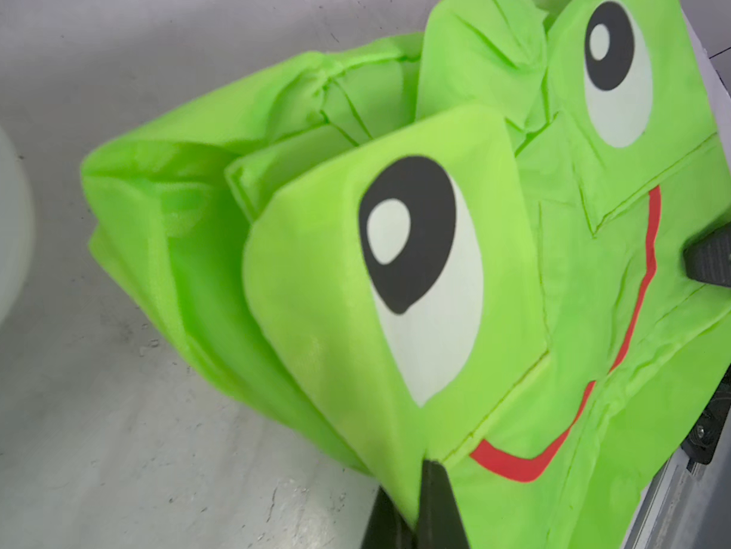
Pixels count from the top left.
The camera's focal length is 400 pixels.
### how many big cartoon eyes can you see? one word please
two

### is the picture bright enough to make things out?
yes, it's well lit and the colours come through clearly.

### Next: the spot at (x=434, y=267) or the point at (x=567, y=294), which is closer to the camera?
The spot at (x=434, y=267).

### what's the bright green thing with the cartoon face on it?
a piece of thin fabric

